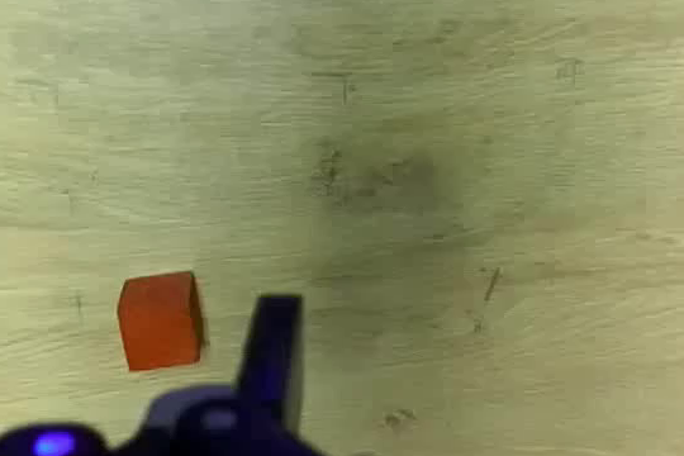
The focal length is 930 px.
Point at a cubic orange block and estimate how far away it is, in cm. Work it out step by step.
Pixel: (157, 308)
Endpoints: (153, 275), (165, 367)
Size in pixels = sqrt((165 - 153)**2 + (367 - 275)**2) = 93 px
Real size ~ 5.3 cm
Depth = focal length * real size / size in pixels = 930 * 5.3 / 93 = 53.0 cm
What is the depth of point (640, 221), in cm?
54.5
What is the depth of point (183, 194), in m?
0.50
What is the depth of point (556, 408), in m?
0.59
